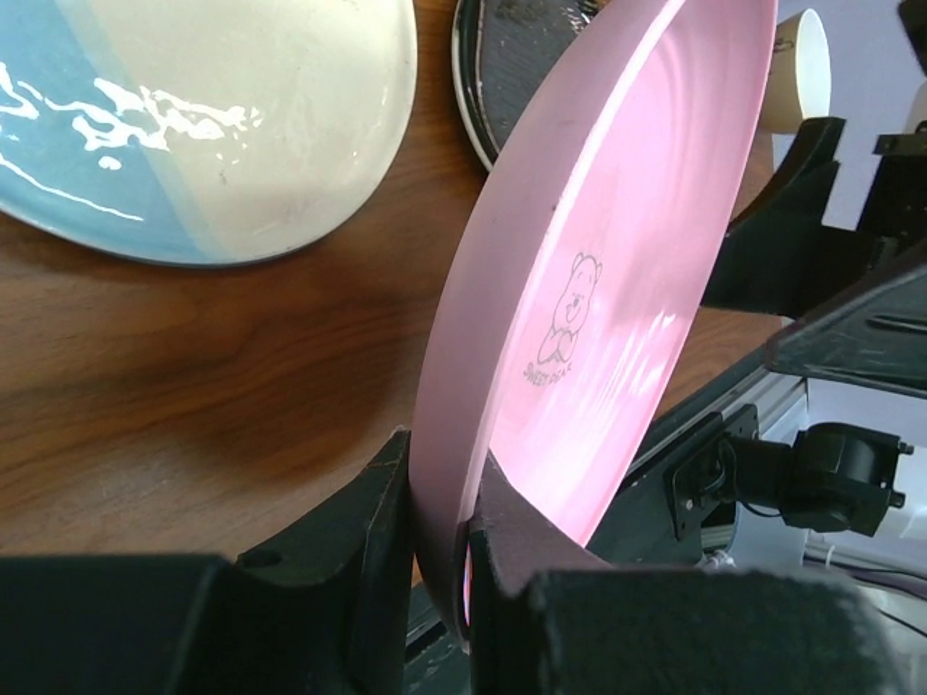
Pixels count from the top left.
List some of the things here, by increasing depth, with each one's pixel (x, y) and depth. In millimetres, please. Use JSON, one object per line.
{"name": "blue and white plate", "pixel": [184, 132], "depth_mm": 196}
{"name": "black plate", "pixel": [503, 51], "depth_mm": 305}
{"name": "beige cup", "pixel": [798, 89], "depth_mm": 534}

